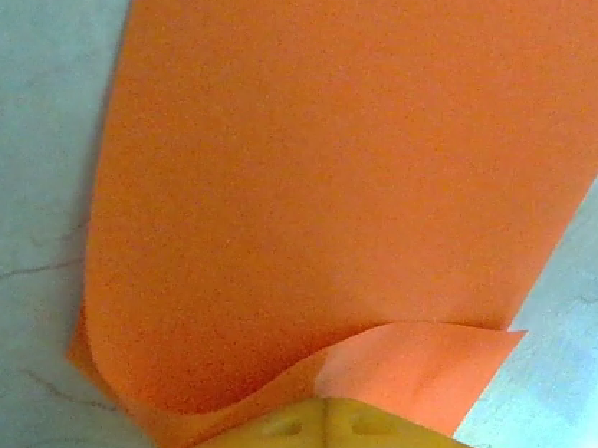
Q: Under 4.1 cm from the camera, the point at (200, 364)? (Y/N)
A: N
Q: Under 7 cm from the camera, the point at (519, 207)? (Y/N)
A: N
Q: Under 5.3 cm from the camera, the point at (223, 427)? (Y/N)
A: N
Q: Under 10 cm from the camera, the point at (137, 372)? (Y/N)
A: Y
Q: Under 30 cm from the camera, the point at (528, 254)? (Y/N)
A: Y
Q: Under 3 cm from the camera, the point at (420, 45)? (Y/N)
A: N
